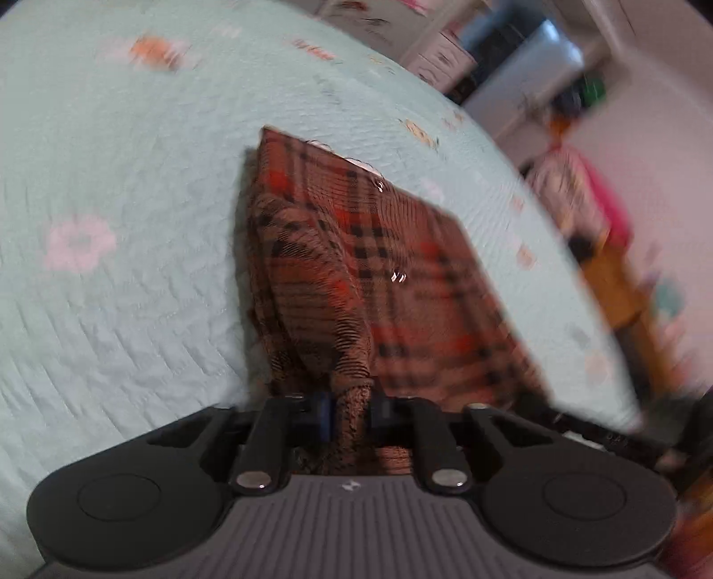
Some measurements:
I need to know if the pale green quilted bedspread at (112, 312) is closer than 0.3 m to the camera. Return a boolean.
true
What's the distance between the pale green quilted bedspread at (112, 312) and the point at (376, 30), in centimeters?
236.7 cm
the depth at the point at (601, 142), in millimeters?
1797 mm
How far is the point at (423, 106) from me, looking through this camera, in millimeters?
989 mm
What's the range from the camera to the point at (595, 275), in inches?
55.7 in
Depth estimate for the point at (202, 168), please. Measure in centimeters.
25.7 cm
